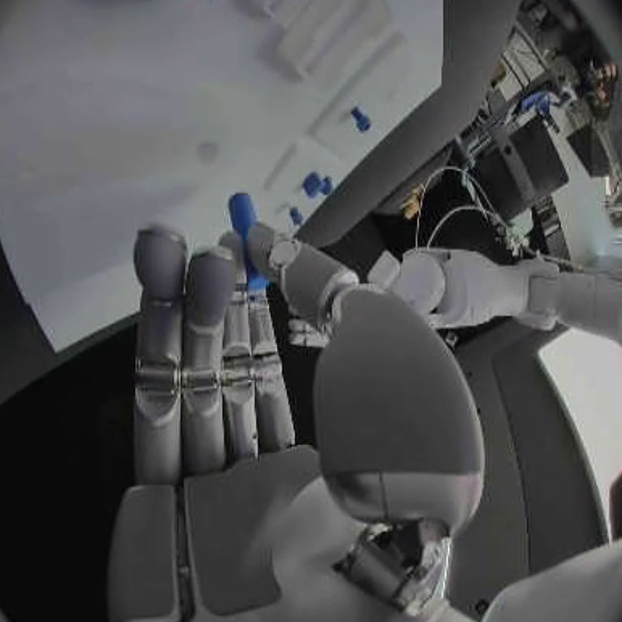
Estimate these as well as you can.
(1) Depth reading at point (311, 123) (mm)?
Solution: 168mm.
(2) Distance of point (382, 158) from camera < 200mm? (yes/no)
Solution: No.
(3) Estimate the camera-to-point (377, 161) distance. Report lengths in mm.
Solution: 357mm.
